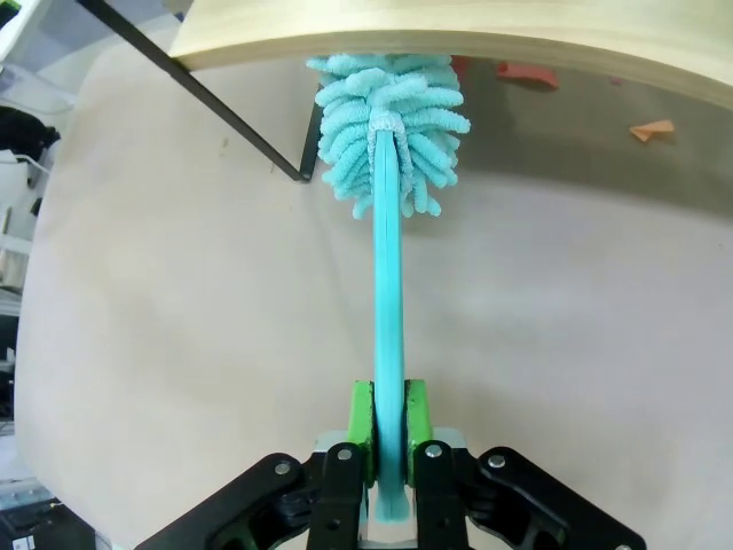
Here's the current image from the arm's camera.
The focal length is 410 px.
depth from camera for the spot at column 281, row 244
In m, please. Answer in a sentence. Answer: Looking through the camera, the spot at column 281, row 244 is about 0.31 m away.
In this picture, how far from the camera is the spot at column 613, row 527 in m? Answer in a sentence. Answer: The camera is separated from the spot at column 613, row 527 by 0.07 m.
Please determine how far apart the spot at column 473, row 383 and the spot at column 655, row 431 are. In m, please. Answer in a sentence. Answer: Taking depth into account, the spot at column 473, row 383 and the spot at column 655, row 431 are 0.14 m apart.
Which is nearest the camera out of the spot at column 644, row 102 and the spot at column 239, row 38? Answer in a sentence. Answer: Looking at the spot at column 644, row 102 and the spot at column 239, row 38, what sits nearer the lens is the spot at column 239, row 38.
